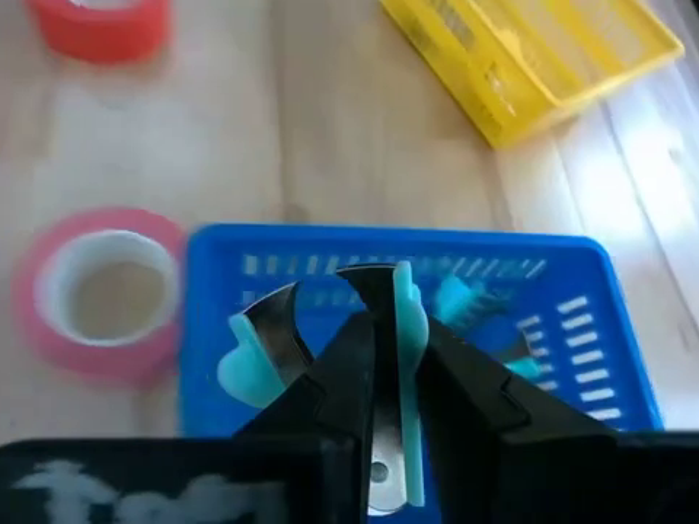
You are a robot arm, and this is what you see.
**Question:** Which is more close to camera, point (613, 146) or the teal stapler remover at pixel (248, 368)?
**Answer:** The closer one is the teal stapler remover at pixel (248, 368).

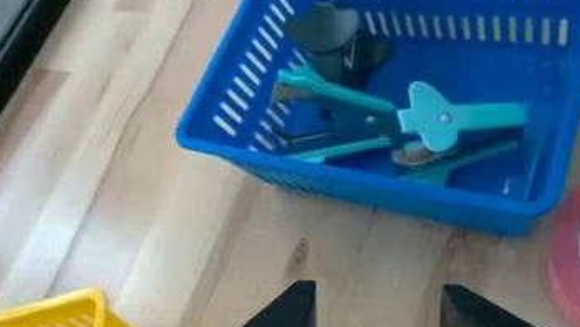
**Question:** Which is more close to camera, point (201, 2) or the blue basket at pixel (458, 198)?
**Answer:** The closer one is the blue basket at pixel (458, 198).

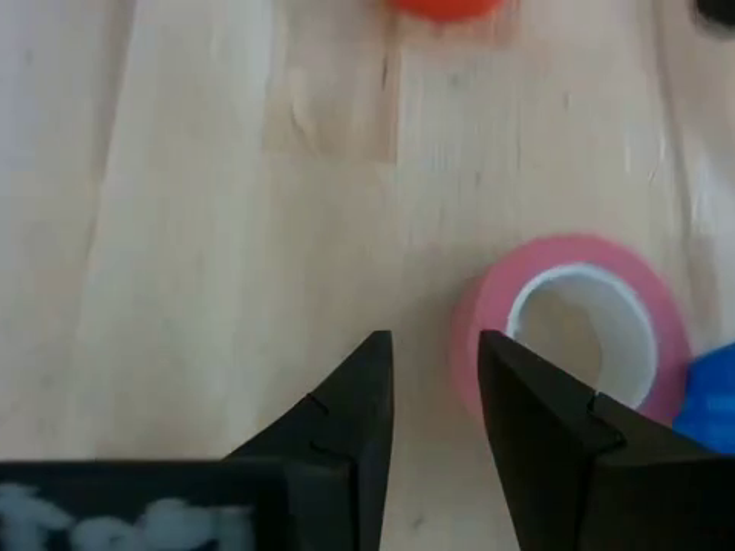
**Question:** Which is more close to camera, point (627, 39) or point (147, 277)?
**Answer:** The closer one is point (147, 277).

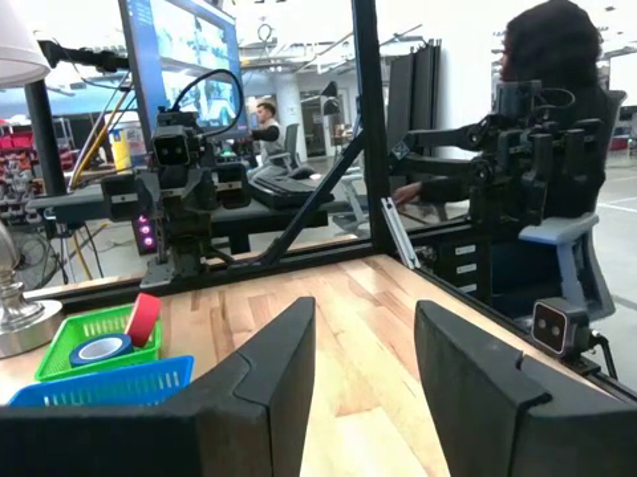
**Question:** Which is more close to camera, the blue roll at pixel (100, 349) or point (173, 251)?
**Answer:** The closer one is the blue roll at pixel (100, 349).

